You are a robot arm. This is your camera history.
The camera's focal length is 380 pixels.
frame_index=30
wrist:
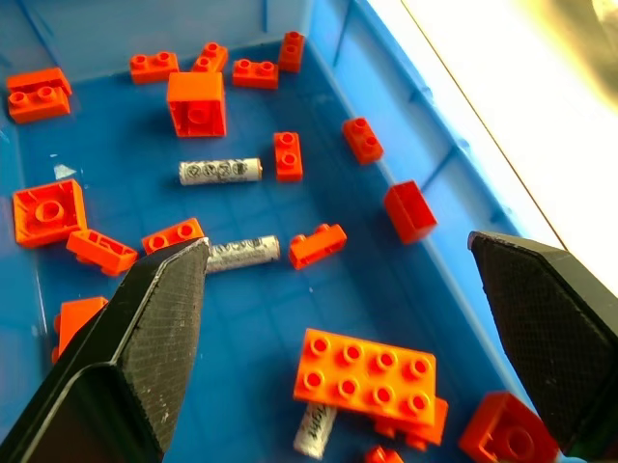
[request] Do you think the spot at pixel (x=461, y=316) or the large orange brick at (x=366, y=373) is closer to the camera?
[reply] It's the large orange brick at (x=366, y=373).
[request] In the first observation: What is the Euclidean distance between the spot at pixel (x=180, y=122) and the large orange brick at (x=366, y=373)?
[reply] Straight line: 18.0 cm.
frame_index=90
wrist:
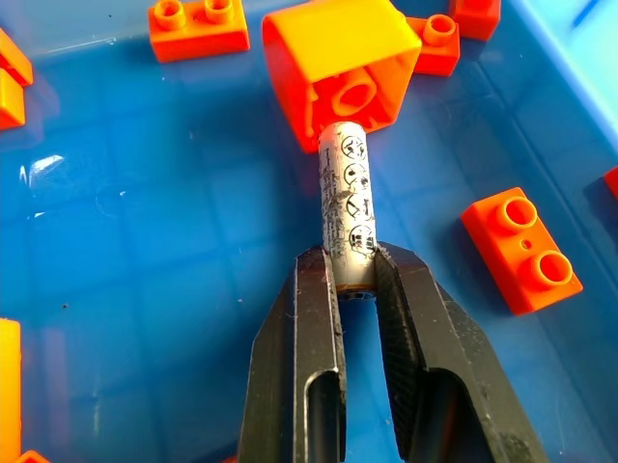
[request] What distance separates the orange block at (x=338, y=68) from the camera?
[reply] Depth: 9.8 cm.
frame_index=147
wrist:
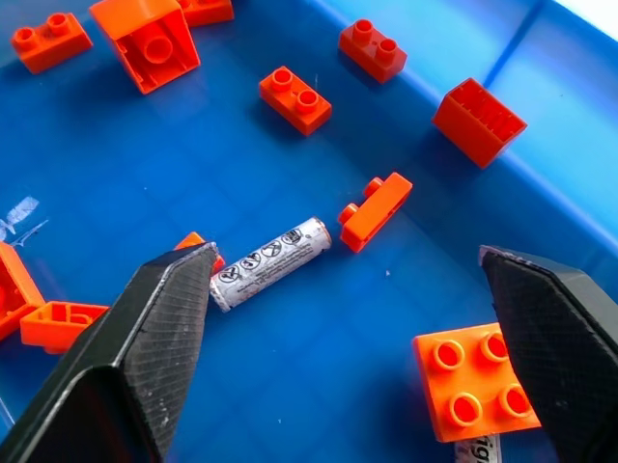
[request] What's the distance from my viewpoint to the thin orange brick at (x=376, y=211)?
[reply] That's 14.1 cm.
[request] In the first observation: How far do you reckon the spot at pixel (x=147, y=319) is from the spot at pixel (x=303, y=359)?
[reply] My estimate is 11.3 cm.
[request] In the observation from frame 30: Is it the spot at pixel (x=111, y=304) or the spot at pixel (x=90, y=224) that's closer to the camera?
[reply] I'd say the spot at pixel (x=111, y=304).
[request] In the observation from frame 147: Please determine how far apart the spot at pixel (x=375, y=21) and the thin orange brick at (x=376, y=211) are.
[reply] Around 10.8 cm, point to point.
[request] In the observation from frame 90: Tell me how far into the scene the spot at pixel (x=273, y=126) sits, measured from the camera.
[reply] Estimated at 12.9 cm.
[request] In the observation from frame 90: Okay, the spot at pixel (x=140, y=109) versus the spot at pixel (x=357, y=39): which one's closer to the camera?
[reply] The spot at pixel (x=357, y=39) is the nearer one.
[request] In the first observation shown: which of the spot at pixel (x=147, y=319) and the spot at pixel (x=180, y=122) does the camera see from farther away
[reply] The spot at pixel (x=180, y=122).
